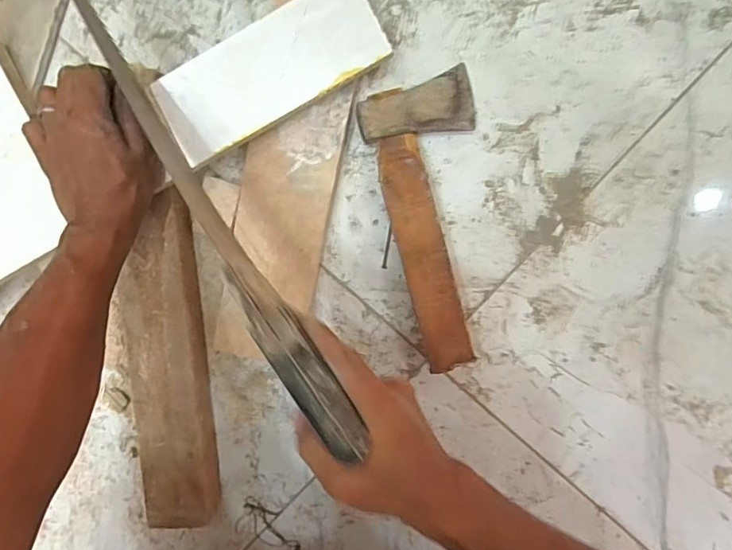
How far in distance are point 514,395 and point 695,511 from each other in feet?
0.71

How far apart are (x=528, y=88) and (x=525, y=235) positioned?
5.01 inches

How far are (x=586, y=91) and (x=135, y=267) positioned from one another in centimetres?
42.2

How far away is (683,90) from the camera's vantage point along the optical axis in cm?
40.0

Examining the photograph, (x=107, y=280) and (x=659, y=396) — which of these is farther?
(x=659, y=396)

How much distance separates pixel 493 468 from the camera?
1.535ft

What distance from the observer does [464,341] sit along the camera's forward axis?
0.41m

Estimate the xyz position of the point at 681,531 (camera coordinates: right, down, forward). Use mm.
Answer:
(314, 255, 468)

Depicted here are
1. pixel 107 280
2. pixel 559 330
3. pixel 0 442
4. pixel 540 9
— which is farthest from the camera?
pixel 559 330

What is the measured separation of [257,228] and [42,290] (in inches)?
6.74

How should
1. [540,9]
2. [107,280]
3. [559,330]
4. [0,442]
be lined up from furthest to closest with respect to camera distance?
[559,330], [540,9], [107,280], [0,442]

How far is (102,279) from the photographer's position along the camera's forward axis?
0.33 m

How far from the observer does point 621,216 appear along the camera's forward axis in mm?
422

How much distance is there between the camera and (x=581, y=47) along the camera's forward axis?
1.309ft

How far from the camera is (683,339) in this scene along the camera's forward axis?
0.43m

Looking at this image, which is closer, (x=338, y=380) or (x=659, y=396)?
(x=338, y=380)

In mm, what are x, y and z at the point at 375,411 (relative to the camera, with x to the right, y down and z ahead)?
(6, 81, 282)

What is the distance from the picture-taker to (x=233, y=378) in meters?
0.47

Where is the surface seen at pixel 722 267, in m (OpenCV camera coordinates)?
(0.320, -0.006, 0.422)

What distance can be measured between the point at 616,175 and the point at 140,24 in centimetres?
44.4

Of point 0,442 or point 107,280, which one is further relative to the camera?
point 107,280

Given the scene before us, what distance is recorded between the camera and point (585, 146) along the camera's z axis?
1.355 feet

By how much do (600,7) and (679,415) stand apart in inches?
14.85
